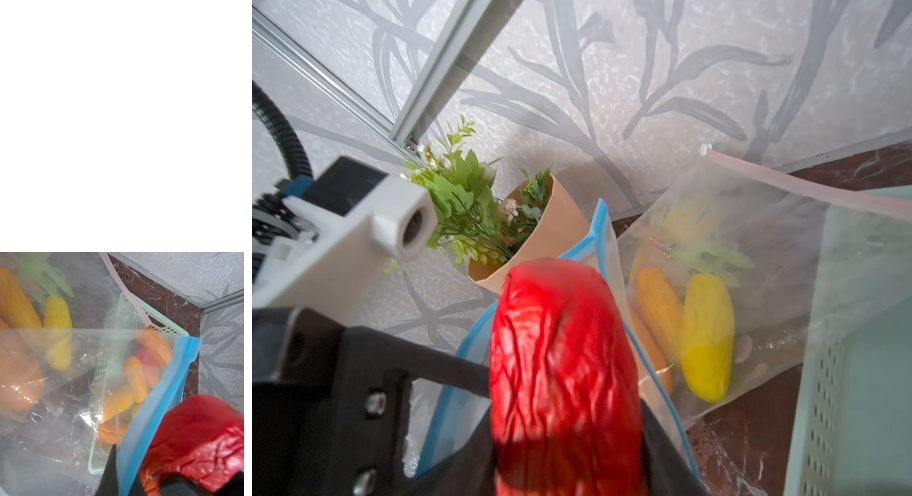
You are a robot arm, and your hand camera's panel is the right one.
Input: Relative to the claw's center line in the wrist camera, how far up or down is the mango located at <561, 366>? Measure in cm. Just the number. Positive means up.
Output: 2.9
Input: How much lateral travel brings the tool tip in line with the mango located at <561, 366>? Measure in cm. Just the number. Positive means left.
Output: 0.2
